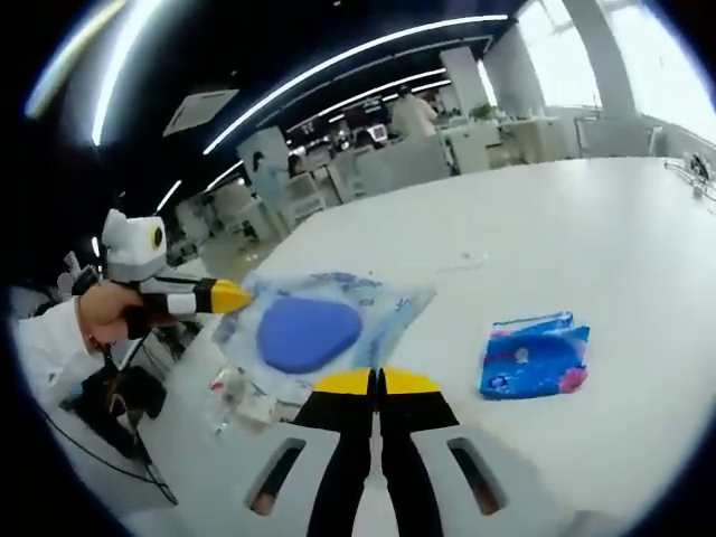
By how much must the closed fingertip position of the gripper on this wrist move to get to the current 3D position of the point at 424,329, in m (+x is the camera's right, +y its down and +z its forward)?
(0.065, 0.043, 0.197)

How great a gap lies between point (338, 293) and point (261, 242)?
459.6 centimetres

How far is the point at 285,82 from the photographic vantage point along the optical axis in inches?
117.50

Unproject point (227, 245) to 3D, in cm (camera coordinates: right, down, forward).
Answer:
(-312.1, -33.5, 447.9)

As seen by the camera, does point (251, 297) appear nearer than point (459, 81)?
Yes

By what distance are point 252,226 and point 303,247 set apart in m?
4.180

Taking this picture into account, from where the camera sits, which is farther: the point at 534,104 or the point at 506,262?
the point at 534,104

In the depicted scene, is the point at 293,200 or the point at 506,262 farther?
the point at 293,200

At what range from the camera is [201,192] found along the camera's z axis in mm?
4416

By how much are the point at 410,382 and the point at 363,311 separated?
3.70 inches

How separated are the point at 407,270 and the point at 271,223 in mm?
4108

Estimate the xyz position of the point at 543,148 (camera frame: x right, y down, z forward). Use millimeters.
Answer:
(2226, -1460, 2207)

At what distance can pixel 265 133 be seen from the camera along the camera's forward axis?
4480mm

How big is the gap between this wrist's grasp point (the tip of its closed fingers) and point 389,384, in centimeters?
3.9

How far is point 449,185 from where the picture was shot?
823 millimetres

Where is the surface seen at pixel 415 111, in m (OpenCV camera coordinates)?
(0.492, -1.659, 2.219)

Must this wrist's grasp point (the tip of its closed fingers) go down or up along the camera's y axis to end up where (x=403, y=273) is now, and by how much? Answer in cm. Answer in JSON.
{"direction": "up", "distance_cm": 3.1}

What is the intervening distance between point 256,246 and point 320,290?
4.460m

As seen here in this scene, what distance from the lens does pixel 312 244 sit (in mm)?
794

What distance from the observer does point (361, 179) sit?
1.185 meters

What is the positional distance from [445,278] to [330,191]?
138.47 inches

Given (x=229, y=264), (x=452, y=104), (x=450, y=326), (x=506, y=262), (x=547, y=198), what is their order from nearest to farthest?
(x=450, y=326), (x=506, y=262), (x=547, y=198), (x=229, y=264), (x=452, y=104)

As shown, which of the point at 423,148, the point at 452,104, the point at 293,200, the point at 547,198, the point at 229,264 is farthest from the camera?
the point at 452,104

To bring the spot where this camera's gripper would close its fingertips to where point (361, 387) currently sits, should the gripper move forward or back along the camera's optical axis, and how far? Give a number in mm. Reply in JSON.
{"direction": "back", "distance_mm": 41}

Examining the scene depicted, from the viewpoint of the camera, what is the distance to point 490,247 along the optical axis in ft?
1.387

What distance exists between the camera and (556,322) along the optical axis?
224 millimetres

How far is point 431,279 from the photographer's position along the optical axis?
0.415 meters
